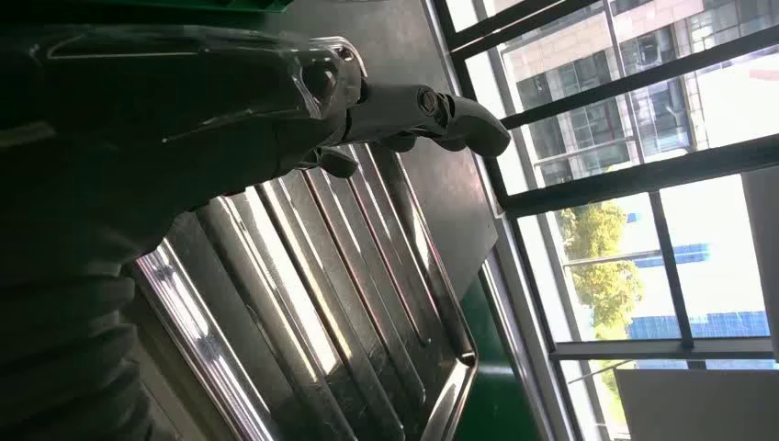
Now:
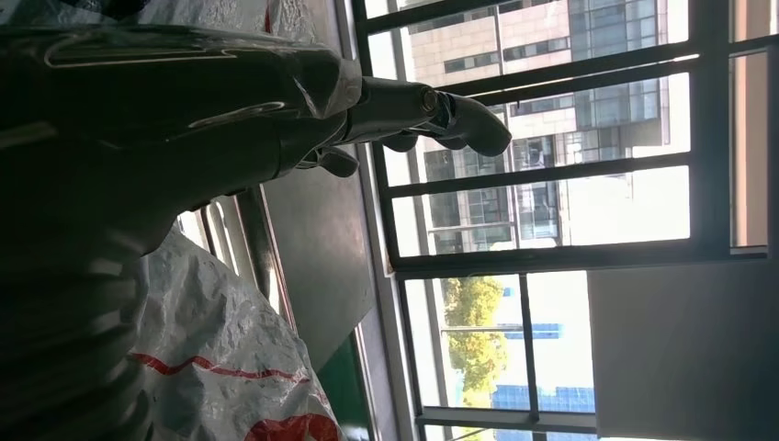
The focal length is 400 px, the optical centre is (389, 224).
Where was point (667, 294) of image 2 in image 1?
out of view
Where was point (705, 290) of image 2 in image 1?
out of view
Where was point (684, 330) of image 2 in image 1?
out of view
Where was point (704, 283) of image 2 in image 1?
out of view
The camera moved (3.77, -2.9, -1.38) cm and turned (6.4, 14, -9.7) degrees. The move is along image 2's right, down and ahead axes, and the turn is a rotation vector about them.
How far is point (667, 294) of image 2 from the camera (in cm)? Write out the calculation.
In image 1: out of view, so can't triangulate
Estimated depth: about 239.1 cm
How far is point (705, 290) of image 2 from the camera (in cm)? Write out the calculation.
In image 1: out of view, so can't triangulate
Estimated depth: about 234.0 cm
